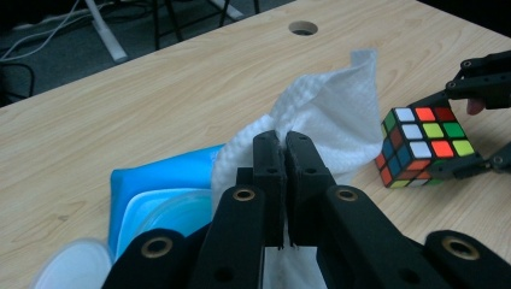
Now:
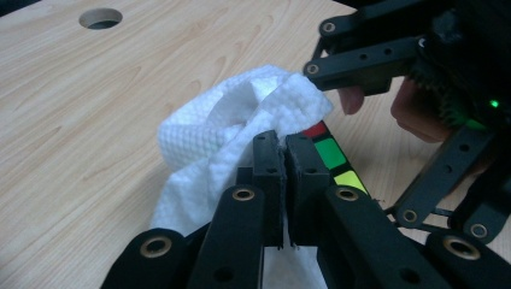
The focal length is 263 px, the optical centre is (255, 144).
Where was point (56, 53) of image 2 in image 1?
[275, 47]
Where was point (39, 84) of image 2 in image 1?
[266, 65]
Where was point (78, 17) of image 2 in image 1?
[288, 25]
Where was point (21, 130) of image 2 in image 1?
[258, 90]
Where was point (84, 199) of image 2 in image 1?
hidden
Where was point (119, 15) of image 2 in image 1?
[315, 27]
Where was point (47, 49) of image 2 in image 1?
[269, 44]
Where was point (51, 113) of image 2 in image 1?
[274, 84]
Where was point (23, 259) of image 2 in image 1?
hidden
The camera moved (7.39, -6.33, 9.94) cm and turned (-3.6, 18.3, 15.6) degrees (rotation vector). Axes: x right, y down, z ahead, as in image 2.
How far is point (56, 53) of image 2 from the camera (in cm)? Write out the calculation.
In image 1: (275, 47)
Lens distortion: small
Without the rotation = (275, 47) rotated by (3.6, -18.3, -15.6) degrees = (158, 33)
Shift in x = 158 - 56 = 102 px
Pixels from centre = 158 - 255 = -97 px
Depth = (focal length * move right - pixels from centre * move ahead) / shift = (263 * 7.39 - (-97) * 9.94) / 102 = (1943.57 - (-964.18)) / 102 = 2907.75 / 102 = 28.5 cm
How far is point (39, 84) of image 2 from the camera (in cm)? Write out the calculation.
In image 1: (266, 65)
Lens distortion: small
Without the rotation = (266, 65) rotated by (3.6, -18.3, -15.6) degrees = (154, 54)
Shift in x = 154 - 39 = 115 px
Pixels from centre = 154 - 255 = -101 px
Depth = (focal length * move right - pixels from centre * move ahead) / shift = (263 * 7.39 - (-101) * 9.94) / 115 = (1943.57 - (-1003.94)) / 115 = 2947.51 / 115 = 25.6 cm
